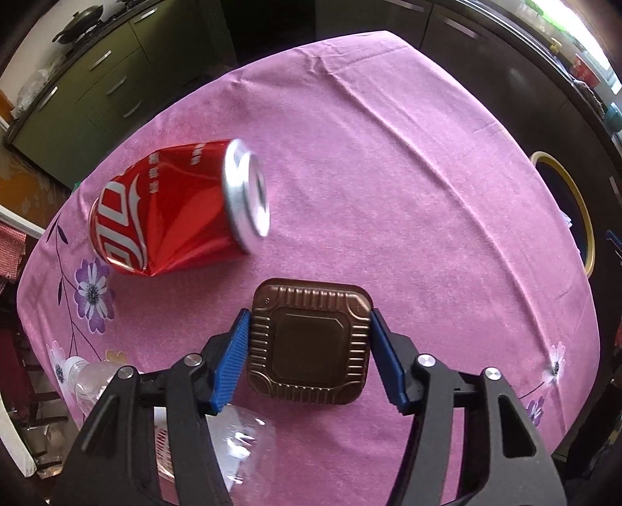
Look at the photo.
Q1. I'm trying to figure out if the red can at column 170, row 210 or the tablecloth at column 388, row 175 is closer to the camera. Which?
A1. The red can sits closer.

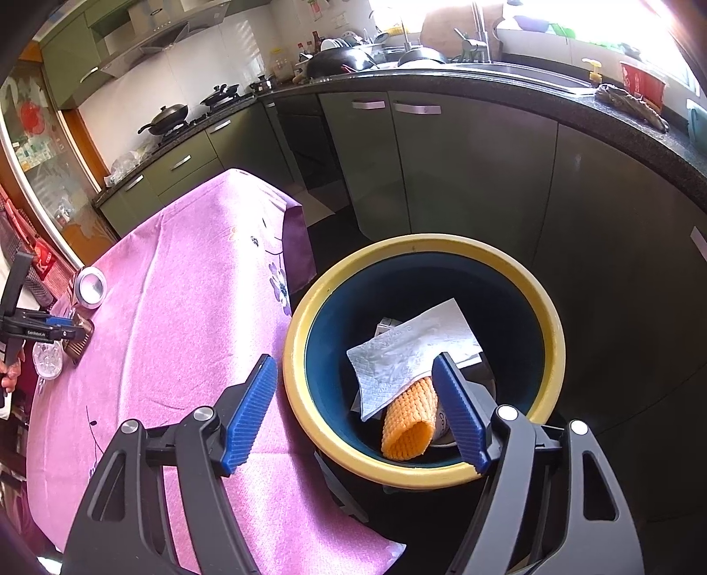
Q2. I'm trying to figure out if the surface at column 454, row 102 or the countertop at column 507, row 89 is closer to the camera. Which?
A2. The countertop at column 507, row 89 sits closer.

